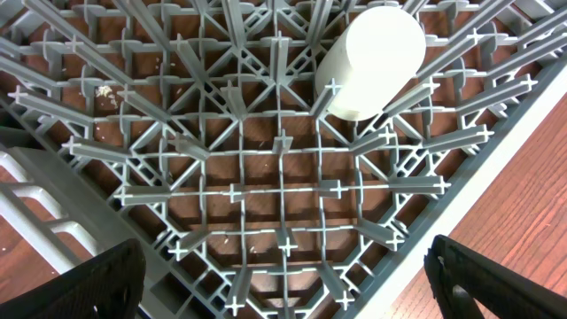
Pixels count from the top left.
Looking at this photo, is point (x=423, y=91) or point (x=468, y=220) farther from where the picture was taken? Answer in JSON. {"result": "point (x=468, y=220)"}
Tell me which of point (x=460, y=304) and point (x=229, y=75) sits nearer to the lens. Answer in JSON. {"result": "point (x=460, y=304)"}
How far from point (x=229, y=75) is point (x=485, y=27)? Measure in inches. Round it. Answer in JSON. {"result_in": 11}
distance camera point (x=438, y=133)
Measure in inches. Round it. Answer in JSON. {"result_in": 12}
What is the direct line distance between point (x=460, y=304) and point (x=468, y=220)? Measure in inches. Round it. Answer in JSON. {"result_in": 10}
